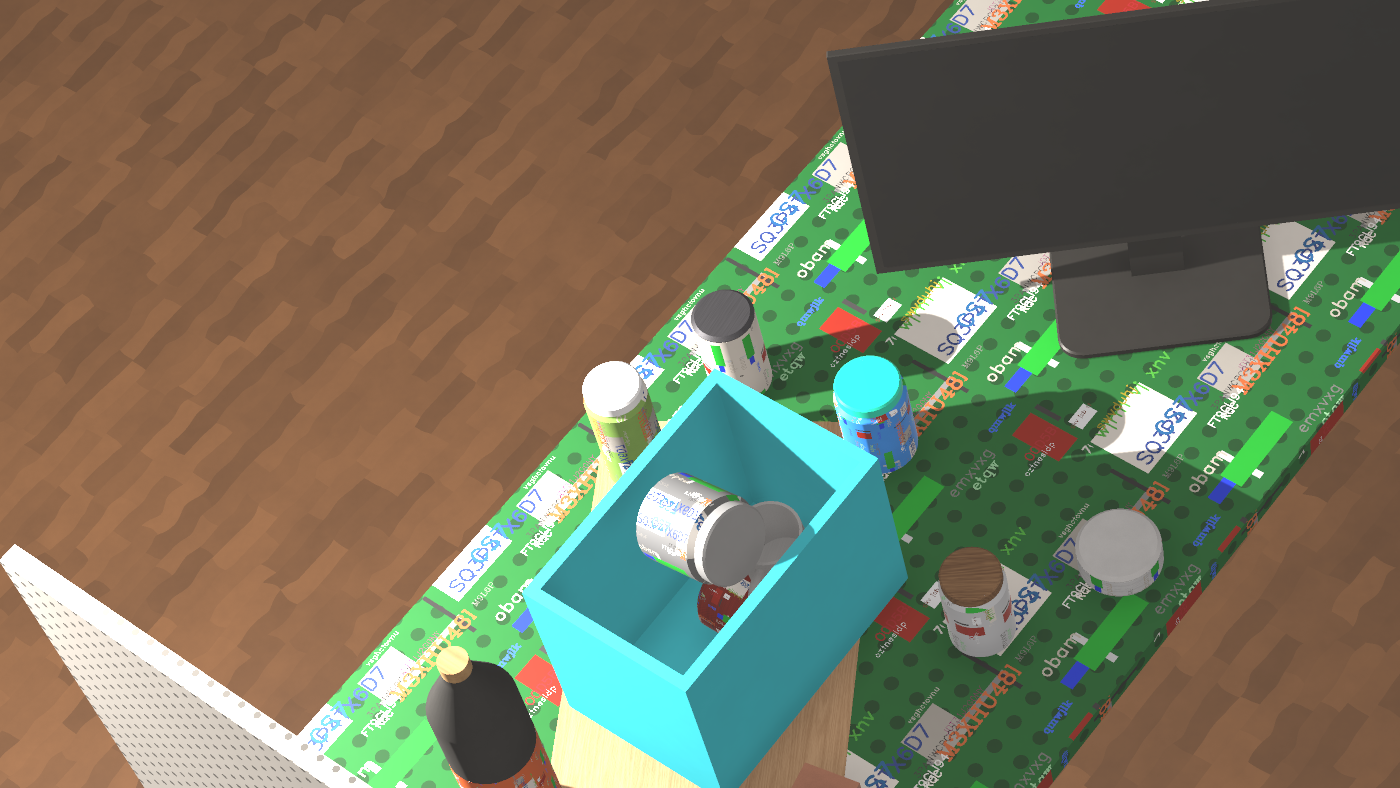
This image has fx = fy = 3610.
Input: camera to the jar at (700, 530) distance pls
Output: 3.37 m
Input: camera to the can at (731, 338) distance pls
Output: 3.66 m
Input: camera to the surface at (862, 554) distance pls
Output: 3.49 m
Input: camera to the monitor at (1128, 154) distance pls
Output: 3.56 m
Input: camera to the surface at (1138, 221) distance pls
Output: 3.65 m
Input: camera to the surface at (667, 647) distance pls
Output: 3.60 m
